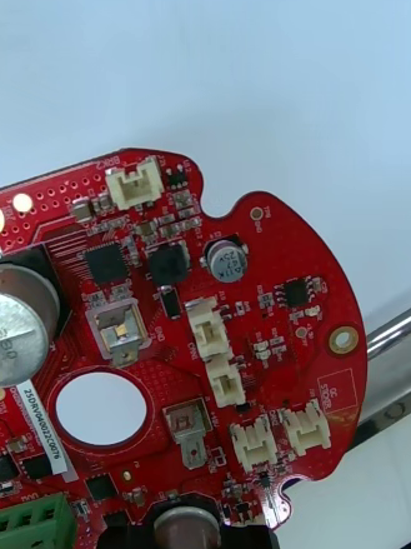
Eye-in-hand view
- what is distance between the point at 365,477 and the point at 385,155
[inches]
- about 6.7 inches
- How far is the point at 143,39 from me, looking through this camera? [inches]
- about 5.9 inches
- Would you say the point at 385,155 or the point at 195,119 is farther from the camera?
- the point at 385,155
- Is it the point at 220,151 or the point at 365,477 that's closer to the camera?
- the point at 220,151
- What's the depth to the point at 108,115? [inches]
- about 6.1 inches
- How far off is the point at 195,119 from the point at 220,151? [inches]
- about 0.5 inches
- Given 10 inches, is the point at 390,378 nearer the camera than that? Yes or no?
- yes
